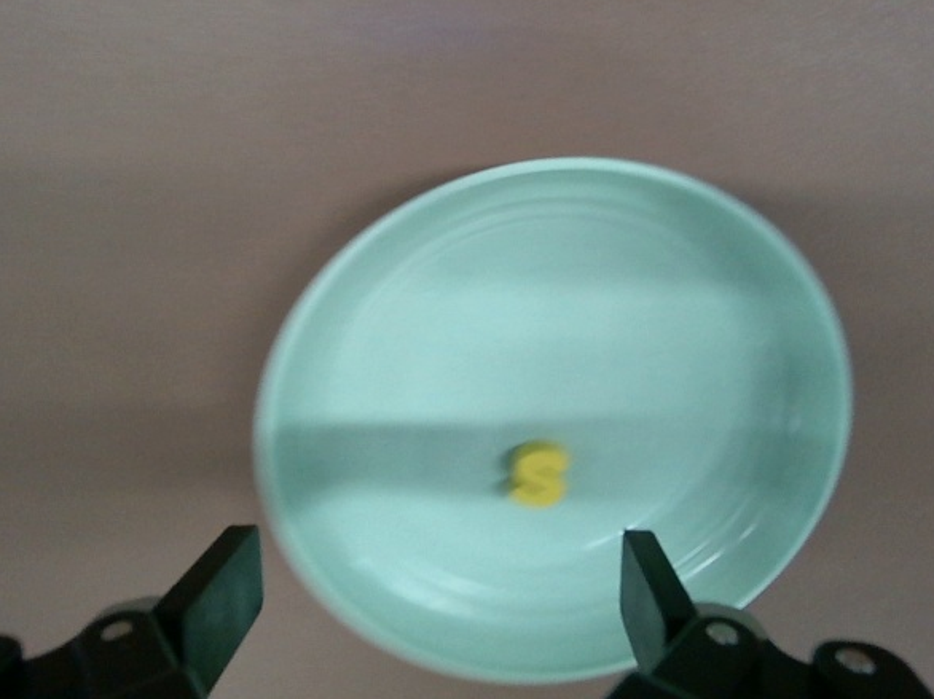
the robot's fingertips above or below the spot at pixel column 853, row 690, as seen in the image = above
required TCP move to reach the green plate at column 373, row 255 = left by 0.9 inches, then up by 3.0 inches, then forward by 1.2 inches
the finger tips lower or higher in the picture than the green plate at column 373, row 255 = lower
